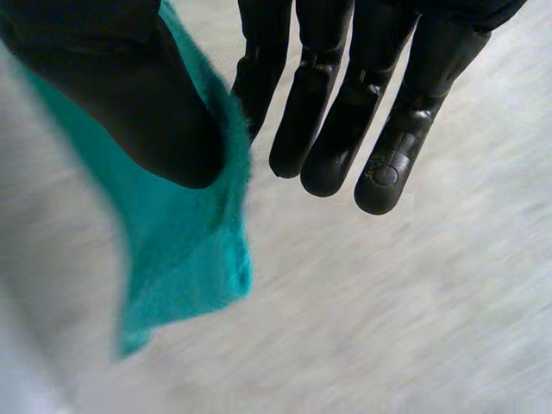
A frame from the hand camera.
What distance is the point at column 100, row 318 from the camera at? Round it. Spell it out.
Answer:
fifty-two centimetres
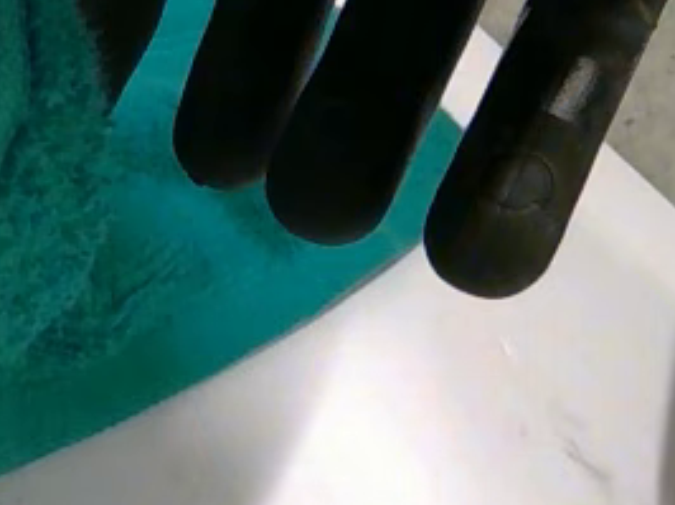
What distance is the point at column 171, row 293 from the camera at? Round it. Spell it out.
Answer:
twenty-one centimetres
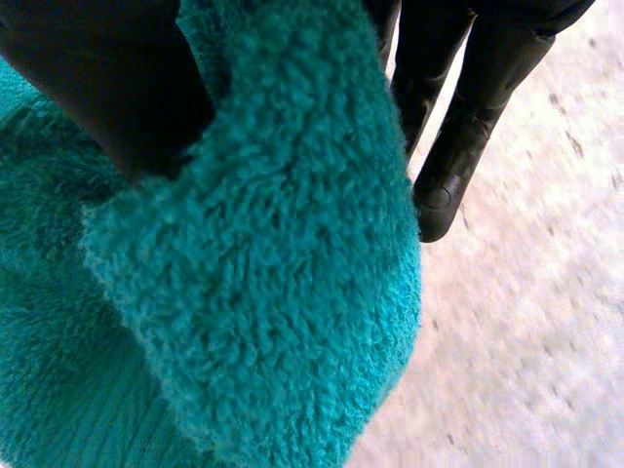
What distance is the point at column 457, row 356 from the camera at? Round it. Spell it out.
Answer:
forty-seven centimetres
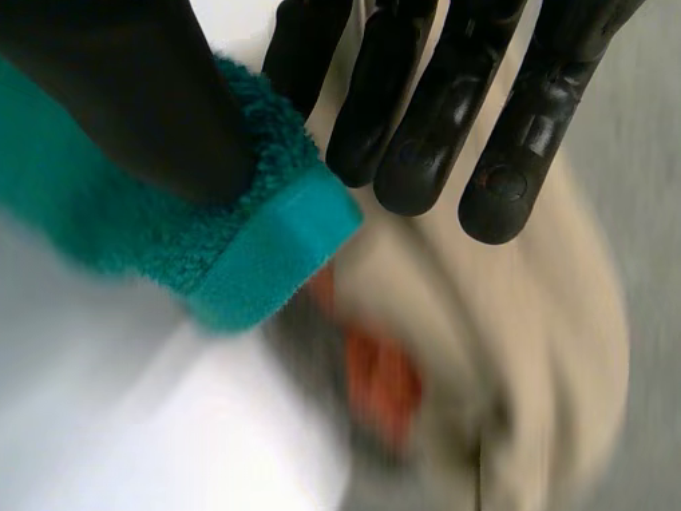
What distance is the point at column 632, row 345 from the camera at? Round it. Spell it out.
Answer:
seventy-one centimetres
